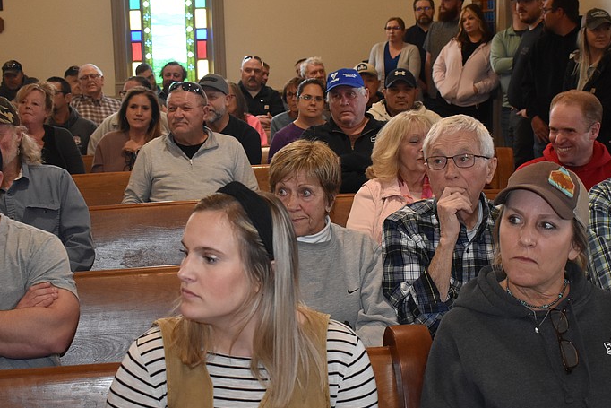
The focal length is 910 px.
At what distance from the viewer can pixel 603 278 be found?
286cm

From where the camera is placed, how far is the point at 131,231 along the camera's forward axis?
4.01 m

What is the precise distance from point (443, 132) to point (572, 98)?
2.69ft

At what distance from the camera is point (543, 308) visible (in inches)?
79.9

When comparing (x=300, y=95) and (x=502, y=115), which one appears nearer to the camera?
(x=300, y=95)

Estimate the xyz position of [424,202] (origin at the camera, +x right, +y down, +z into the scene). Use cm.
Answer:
(38, -1, 291)

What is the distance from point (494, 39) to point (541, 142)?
4.28 feet

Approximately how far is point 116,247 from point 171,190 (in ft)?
2.56

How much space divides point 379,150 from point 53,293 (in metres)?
1.65

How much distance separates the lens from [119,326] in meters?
2.89

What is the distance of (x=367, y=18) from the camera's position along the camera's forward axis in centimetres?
1123

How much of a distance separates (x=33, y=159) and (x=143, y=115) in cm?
194

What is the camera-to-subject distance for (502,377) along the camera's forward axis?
1.89 m

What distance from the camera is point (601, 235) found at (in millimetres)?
2895

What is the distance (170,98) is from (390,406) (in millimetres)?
3005

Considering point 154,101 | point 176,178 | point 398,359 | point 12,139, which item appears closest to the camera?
point 398,359

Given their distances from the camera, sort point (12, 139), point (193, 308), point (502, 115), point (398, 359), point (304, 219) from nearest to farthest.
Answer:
point (193, 308) < point (398, 359) < point (304, 219) < point (12, 139) < point (502, 115)

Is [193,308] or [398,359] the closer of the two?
[193,308]

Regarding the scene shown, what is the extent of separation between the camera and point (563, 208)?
6.65ft

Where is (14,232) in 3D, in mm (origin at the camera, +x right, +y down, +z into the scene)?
(-821, 81, 2580)

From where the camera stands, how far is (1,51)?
1081 cm

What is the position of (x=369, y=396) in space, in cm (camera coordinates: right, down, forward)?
(13, 39, 184)

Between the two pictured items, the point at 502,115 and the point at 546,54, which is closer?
the point at 546,54
